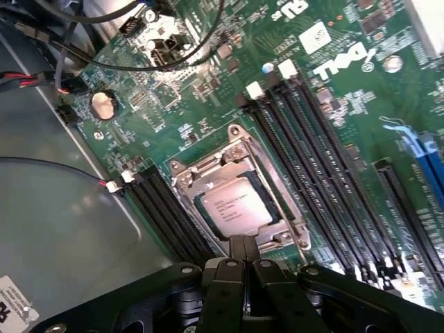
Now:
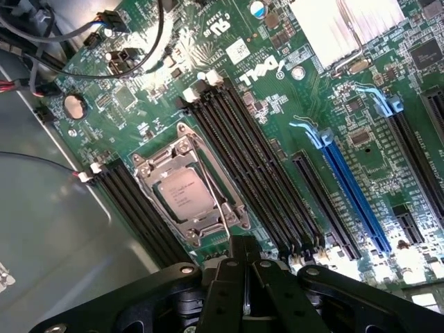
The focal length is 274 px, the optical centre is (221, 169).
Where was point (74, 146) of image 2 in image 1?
[100, 150]
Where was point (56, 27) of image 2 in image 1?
[83, 13]
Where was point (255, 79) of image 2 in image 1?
[334, 72]
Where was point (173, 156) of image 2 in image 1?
[222, 164]
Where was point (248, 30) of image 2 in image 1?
[332, 11]
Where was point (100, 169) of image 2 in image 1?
[133, 178]
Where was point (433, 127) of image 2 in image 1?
out of view
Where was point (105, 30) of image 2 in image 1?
[147, 14]
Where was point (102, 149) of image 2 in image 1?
[133, 154]
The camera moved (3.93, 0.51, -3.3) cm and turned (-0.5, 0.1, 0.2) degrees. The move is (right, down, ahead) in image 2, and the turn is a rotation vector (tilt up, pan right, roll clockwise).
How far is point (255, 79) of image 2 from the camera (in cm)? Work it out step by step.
Same point in image 1: (334, 72)
Lens distortion: small
Corrected for the turn = (334, 72) rotated by (0.5, -0.1, -0.2) degrees = (333, 69)
Parallax in x = 333 - 255 = 78 px
Pixels from centre = 333 - 221 = 112 px
Depth = (focal length * move right - pixels from centre * move ahead) / parallax = (274 * 3.93 - 112 * (-3.3)) / 78 = (1076.82 - (-369.6)) / 78 = 1446.42 / 78 = 18.5 cm
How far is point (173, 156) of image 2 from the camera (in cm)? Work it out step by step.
Same point in image 1: (222, 164)
Lens distortion: small
Corrected for the turn = (222, 164) rotated by (0.5, -0.1, -0.2) degrees = (222, 162)
Parallax in x = 222 - 173 = 49 px
Pixels from centre = 222 - 221 = 1 px
Depth = (focal length * move right - pixels from centre * move ahead) / parallax = (274 * 3.93 - 1 * (-3.3)) / 49 = (1076.82 - (-3.3)) / 49 = 1080.12 / 49 = 22.0 cm
